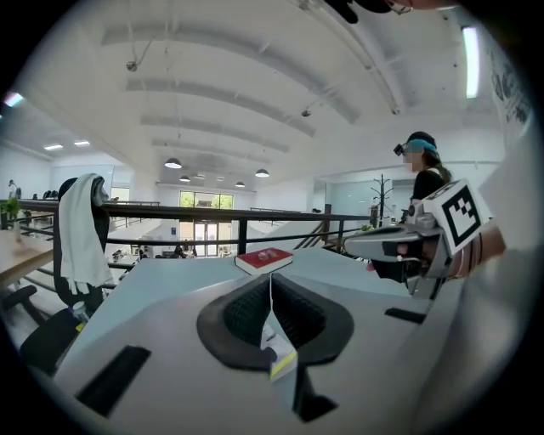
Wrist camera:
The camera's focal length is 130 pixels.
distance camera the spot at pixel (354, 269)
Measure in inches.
In camera coordinates, the spot at pixel (354, 269) has a depth of 23.3 inches.
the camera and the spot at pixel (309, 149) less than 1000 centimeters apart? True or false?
True.
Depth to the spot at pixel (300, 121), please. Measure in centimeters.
The depth of the spot at pixel (300, 121) is 335.7 centimeters.
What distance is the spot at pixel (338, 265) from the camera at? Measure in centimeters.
Looking through the camera, the spot at pixel (338, 265) is about 65.8 centimeters away.
